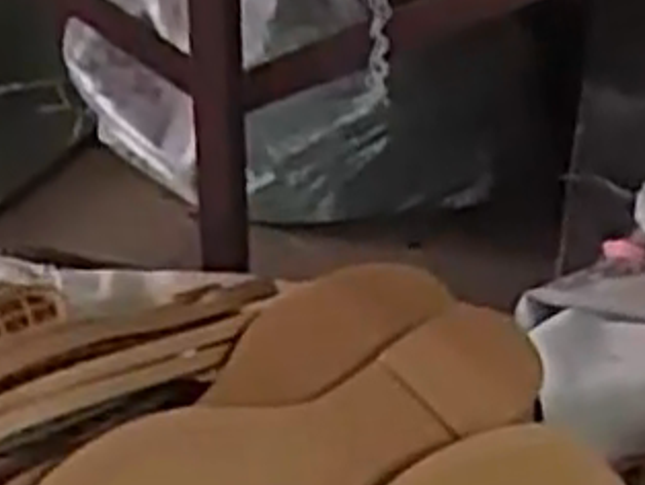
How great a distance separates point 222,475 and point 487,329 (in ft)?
0.497

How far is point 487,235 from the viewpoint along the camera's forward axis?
116.6 centimetres

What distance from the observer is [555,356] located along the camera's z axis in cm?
70.1

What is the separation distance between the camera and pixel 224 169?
1.058m

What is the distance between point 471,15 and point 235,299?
1.255 feet

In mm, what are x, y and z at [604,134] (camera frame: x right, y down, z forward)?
(254, -97, 1186)

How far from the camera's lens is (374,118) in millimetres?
1110

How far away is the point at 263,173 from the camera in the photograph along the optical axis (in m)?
1.139

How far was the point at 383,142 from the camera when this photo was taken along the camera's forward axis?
45.53 inches

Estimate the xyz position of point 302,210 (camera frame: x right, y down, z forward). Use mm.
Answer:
(-16, -27, 1142)

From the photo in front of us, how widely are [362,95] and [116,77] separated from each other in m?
0.277

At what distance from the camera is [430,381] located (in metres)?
0.543

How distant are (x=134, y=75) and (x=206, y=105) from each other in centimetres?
26.2

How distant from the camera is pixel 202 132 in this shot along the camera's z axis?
101.9 cm

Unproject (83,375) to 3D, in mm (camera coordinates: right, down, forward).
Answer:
(-90, 50, 502)

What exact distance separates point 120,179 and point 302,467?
0.796m

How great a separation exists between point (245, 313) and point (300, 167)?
0.552m

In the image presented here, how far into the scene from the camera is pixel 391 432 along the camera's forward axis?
51.9cm
